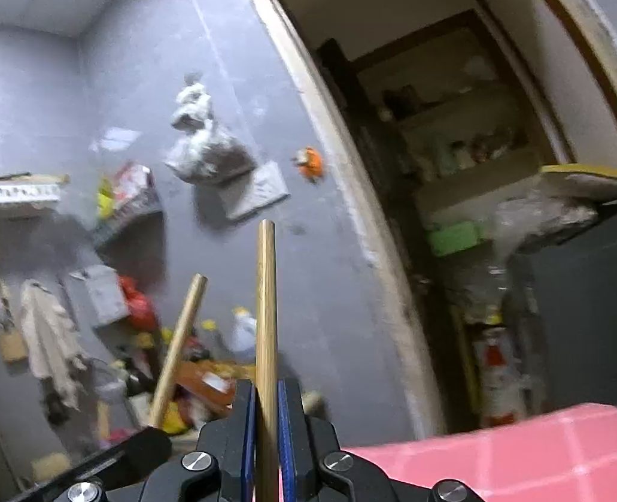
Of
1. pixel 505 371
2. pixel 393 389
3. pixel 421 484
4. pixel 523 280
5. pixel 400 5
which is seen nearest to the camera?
pixel 421 484

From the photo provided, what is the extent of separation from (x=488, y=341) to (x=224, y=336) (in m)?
1.289

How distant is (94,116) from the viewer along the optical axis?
3.692 ft

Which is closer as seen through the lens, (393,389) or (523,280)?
(393,389)

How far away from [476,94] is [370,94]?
2.027ft

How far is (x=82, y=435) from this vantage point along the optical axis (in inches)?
28.98

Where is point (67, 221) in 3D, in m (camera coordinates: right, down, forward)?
(-0.722, -0.110, 0.942)

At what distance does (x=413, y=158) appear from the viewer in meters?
1.951

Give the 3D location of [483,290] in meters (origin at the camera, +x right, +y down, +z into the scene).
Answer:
(0.937, 0.183, 1.801)

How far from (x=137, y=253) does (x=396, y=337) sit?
2.631 feet

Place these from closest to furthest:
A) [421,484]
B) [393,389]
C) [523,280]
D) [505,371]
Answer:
1. [421,484]
2. [393,389]
3. [523,280]
4. [505,371]

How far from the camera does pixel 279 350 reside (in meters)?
0.874

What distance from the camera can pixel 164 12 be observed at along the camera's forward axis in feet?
3.141

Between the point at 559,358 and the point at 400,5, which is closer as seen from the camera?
the point at 559,358

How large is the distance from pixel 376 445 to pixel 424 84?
73.26 inches

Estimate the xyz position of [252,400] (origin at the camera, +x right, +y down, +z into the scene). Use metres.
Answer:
(-0.016, 0.044, 0.103)

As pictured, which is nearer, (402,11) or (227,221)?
(227,221)

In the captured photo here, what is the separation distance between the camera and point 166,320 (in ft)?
3.388

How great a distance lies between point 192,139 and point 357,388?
0.707 m

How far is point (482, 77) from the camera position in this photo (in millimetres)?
1721

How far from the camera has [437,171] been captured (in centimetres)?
190.8

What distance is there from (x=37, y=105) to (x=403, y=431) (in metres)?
1.482

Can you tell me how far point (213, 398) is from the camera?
75.8 cm
